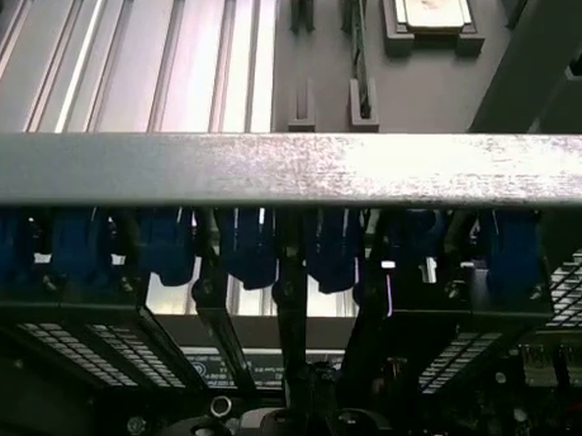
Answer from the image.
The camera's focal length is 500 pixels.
Checking: how far is the spot at (x=496, y=311) from my camera right now? Round it. Tell me briefly.
Answer: Depth: 5 inches.
Checking: how far is the spot at (x=382, y=257) from my camera right now? Round it. Tell me briefly.
Answer: Depth: 5 inches.
Checking: how far is the spot at (x=90, y=161) from my camera right now? Round it. Tell me briefly.
Answer: Depth: 4 inches.
Checking: how far is the spot at (x=206, y=403) from my camera right now? Round it. Tell me briefly.
Answer: Depth: 9 inches.
Checking: how far is the spot at (x=10, y=401) from my camera right now? Round it. Tell me briefly.
Answer: Depth: 6 inches.
Checking: how far is the spot at (x=126, y=14) from my camera right now? Round it. Tell me briefly.
Answer: Depth: 15 inches.
